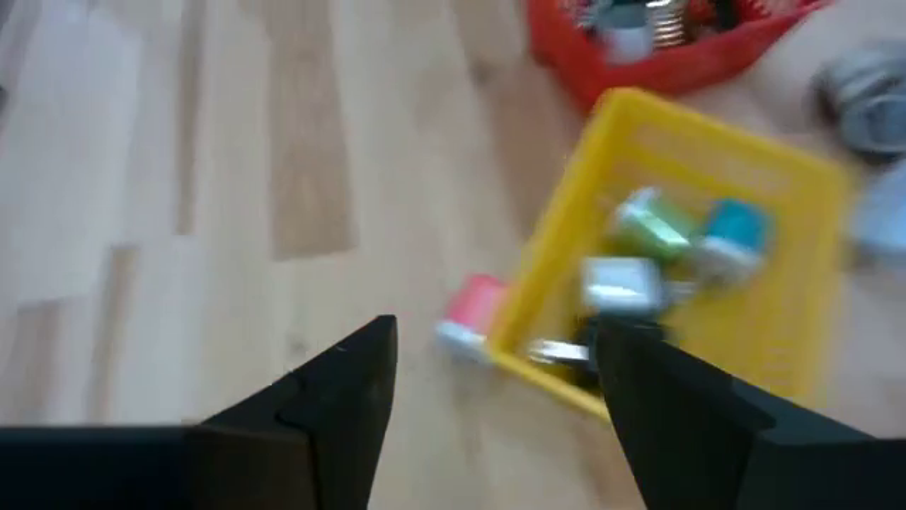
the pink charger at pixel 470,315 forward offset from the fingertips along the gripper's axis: 3.5 inches
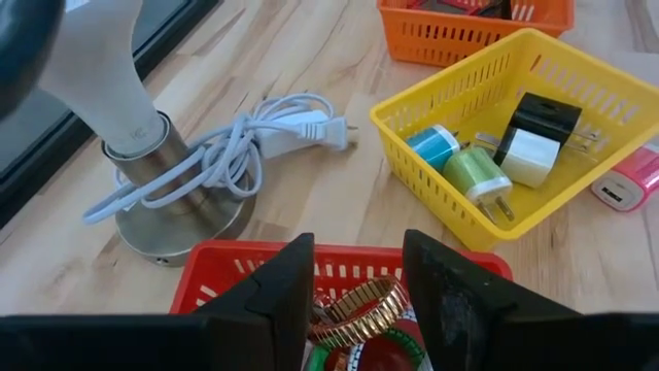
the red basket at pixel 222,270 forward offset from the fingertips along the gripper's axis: 2.1 inches
